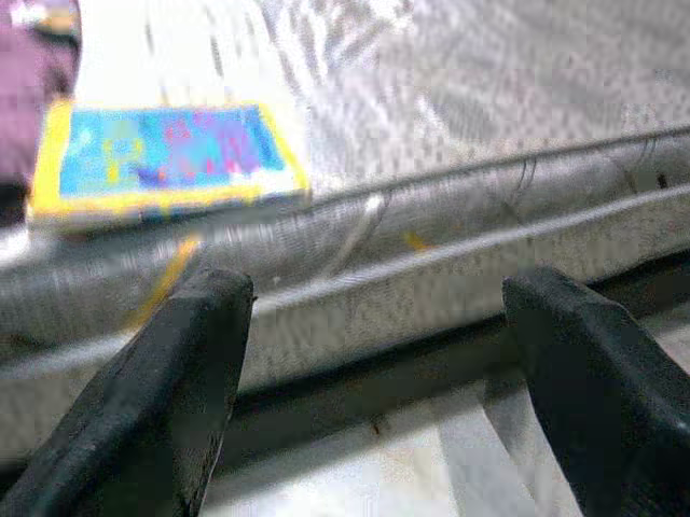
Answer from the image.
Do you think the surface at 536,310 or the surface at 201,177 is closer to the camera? the surface at 536,310
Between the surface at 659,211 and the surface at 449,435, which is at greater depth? the surface at 449,435
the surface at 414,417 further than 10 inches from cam yep
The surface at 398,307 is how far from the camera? 16.2 inches
